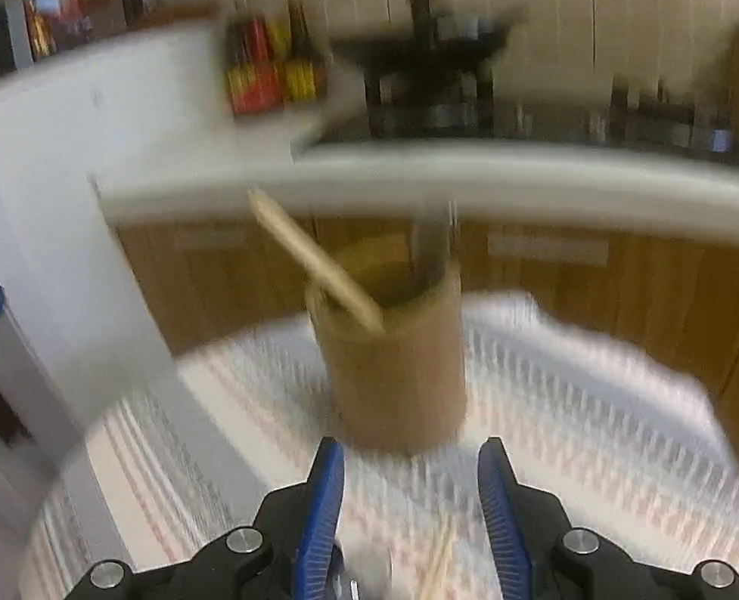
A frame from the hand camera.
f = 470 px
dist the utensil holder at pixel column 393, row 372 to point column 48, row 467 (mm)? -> Roughly 1461 mm
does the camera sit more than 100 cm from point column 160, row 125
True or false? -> False
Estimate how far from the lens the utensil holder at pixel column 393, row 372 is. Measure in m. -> Roughly 0.272 m
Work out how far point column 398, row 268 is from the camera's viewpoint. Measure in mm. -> Roughly 318 mm
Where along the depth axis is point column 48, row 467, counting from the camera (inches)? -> Roughly 45.8 in
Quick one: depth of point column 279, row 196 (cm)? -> Roughly 58.7 cm
